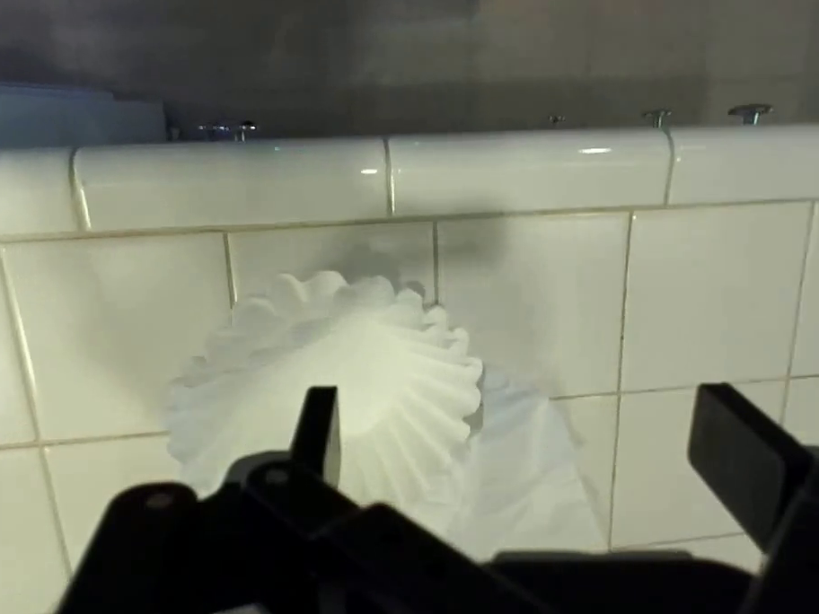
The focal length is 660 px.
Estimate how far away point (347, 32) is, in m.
1.225
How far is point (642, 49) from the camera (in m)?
1.307
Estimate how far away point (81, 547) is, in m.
0.388
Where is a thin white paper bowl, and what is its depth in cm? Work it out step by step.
Pixel: (328, 333)
Endpoints: (179, 378), (479, 394)
Apparent span = √((479 − 179)² + (394 − 378)²) = 300 px
Real span ≈ 14.6 cm
Depth = focal length × real span / apparent span = 660 × 14.6 / 300 = 32.1 cm
